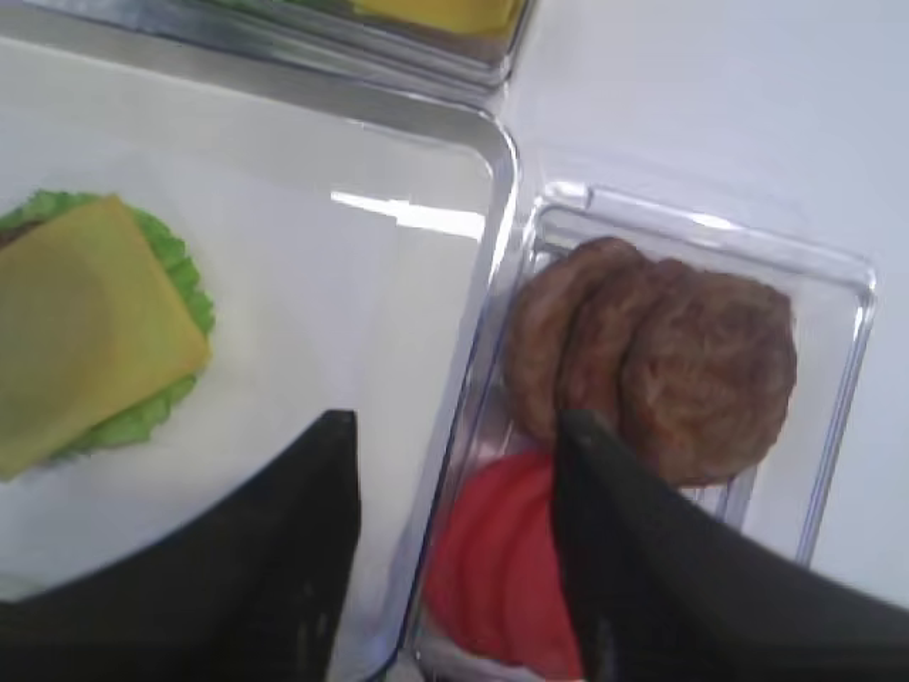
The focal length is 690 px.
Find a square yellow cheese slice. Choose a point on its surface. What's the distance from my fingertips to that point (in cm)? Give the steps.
Where the fingertips would meet: at (455, 461), depth ≈ 12.2 cm
Square yellow cheese slice: at (78, 327), depth ≈ 27.2 cm
Ahead = object depth - fingertip depth = 27.2 - 12.2 = 15.0 cm
Right of the fingertips ≈ -14.7 cm
Down from the fingertips ≈ -2.2 cm
Total distance = √(ahead² + right² + down²) = √(15.0² + (-14.7)² + (-2.2)²) = 21.1 cm
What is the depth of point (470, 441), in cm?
26.7
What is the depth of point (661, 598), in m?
0.064
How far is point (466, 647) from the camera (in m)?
0.259
